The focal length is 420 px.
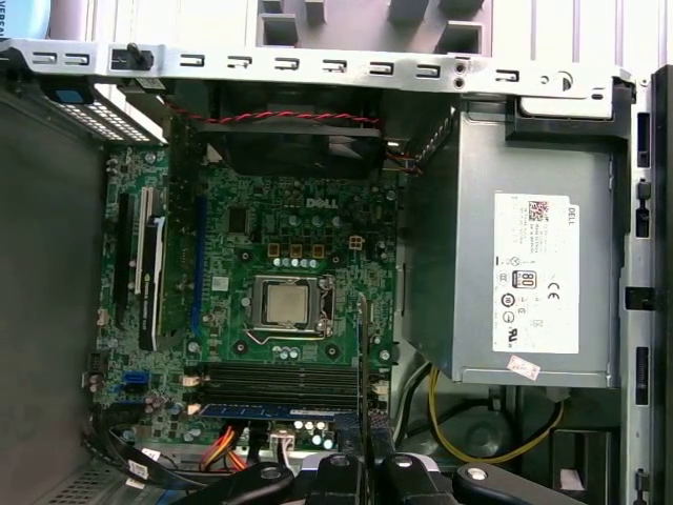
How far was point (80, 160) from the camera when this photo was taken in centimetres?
31.7

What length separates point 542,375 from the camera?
0.661 ft

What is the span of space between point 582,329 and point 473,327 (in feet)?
0.175

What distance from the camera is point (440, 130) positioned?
9.60 inches

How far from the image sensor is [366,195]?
0.348m

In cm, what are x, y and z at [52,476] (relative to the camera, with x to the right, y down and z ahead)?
(-20.2, 15.7, 29.6)

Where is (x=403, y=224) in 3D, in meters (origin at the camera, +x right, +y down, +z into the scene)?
(0.058, -0.027, 0.351)

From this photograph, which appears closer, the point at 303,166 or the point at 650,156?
the point at 650,156

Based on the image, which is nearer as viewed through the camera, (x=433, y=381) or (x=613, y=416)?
(x=613, y=416)

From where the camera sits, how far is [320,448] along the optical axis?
13.12 inches

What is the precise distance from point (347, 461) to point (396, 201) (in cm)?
26.6

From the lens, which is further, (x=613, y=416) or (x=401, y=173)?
(x=401, y=173)

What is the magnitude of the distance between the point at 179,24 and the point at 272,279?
24.3 centimetres

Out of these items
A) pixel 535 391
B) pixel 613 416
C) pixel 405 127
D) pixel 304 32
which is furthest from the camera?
pixel 304 32

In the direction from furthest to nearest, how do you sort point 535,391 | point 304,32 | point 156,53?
point 304,32 > point 535,391 > point 156,53

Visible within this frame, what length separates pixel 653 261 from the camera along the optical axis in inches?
7.67

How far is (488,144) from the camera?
207 millimetres

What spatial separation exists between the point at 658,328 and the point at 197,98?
24.9cm

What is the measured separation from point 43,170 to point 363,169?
216 mm

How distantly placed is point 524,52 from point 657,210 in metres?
0.244

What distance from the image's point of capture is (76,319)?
31.7cm

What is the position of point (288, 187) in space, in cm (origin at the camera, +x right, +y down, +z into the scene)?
(-3.8, -5.7, 34.7)

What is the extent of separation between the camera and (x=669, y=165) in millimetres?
192
